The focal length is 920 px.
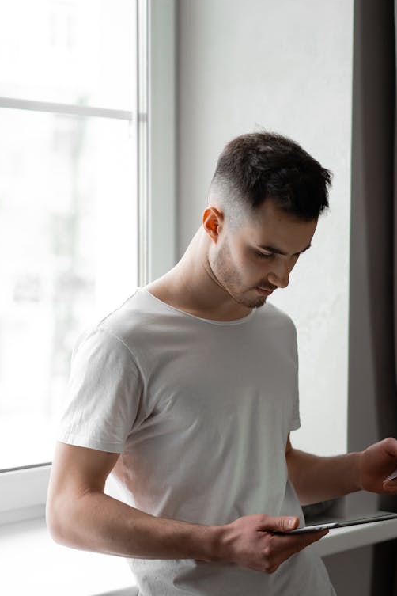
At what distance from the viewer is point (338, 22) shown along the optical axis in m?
1.70

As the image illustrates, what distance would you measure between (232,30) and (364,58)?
31 cm

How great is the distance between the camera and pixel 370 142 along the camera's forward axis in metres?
1.74

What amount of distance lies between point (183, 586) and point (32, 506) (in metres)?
0.55

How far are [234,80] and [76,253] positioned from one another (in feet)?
1.55

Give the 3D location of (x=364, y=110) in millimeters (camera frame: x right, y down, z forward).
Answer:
(306, -346, 1718)

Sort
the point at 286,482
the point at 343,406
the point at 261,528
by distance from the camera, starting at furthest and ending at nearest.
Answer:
the point at 343,406
the point at 286,482
the point at 261,528

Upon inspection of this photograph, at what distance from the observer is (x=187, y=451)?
1287 millimetres

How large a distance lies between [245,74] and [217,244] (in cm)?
69

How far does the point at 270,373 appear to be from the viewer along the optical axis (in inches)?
54.2

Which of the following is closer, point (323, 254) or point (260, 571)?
point (260, 571)

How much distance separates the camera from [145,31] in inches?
75.8

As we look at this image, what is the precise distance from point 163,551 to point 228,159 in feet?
1.75

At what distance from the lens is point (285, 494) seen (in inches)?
54.8

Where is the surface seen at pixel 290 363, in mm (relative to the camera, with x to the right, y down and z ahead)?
(144, 102, 1433)

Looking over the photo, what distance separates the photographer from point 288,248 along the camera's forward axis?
126 centimetres

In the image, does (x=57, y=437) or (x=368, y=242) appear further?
(x=368, y=242)

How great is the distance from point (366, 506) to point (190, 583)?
0.59 m

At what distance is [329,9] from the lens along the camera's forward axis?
1.72 meters

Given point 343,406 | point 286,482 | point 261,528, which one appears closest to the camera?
point 261,528

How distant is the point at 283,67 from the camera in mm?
1791

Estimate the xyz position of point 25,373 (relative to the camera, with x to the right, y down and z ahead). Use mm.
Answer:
(-336, 148, 1804)

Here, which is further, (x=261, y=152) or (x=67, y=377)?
(x=67, y=377)
